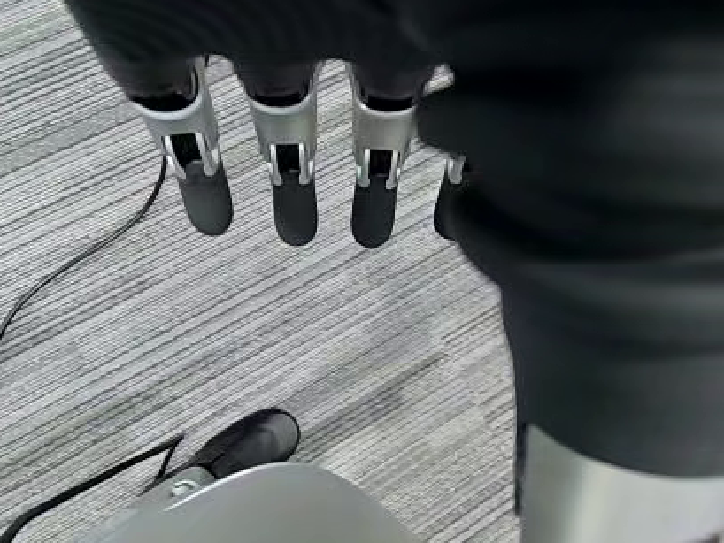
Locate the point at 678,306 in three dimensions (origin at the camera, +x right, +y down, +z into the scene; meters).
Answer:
(0.040, 0.005, 0.069)

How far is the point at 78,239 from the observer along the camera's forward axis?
601mm

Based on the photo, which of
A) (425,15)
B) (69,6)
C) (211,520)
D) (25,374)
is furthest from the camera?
(25,374)

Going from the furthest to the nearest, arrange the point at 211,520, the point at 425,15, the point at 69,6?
the point at 211,520 > the point at 69,6 > the point at 425,15

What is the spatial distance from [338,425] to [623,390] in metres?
0.553

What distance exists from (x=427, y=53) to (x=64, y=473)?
61.8 centimetres

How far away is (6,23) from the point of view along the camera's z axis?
0.628 meters

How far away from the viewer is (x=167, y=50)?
9.2cm

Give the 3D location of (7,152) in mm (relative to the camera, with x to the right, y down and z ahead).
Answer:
(-373, -123, 606)

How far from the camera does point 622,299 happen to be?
6.9 cm

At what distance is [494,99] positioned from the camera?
0.223 ft

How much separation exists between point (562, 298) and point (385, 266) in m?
0.575

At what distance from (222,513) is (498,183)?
0.116 metres

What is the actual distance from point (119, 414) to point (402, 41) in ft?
1.927

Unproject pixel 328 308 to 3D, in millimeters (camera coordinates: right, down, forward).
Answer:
(-39, 44, 631)

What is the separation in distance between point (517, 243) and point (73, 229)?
619 millimetres

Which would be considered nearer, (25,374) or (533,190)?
(533,190)

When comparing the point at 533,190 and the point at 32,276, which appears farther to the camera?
the point at 32,276

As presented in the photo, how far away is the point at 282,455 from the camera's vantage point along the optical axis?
58.3cm

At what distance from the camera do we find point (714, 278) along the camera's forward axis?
0.221 ft

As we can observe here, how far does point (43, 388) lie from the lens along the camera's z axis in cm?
56.6

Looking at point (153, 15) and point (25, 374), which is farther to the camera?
point (25, 374)

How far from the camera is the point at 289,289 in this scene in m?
0.628
